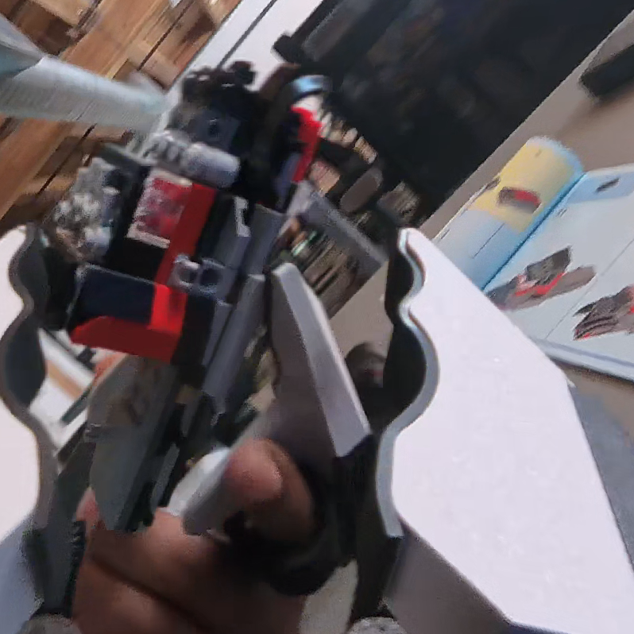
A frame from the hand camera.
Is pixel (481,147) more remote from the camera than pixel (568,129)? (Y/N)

Y

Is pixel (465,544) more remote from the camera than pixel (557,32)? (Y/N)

N

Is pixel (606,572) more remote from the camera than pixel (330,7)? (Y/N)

N

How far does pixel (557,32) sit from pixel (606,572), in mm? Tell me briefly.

Looks like 1128 mm.

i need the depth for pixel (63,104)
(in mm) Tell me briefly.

Roughly 4533 mm from the viewpoint.

